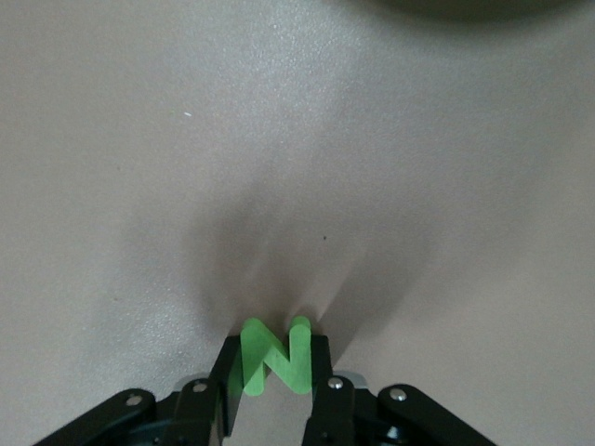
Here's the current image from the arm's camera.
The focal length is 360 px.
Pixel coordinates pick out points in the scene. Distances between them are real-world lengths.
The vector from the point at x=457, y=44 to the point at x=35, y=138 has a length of 7 inches.
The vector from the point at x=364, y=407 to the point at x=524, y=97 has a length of 5 inches.
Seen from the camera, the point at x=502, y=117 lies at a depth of 6 inches.
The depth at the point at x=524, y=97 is 6 inches.
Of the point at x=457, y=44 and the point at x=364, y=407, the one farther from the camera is the point at x=457, y=44.
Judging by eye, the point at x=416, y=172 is 6 inches from the camera.
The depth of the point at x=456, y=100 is 6 inches.
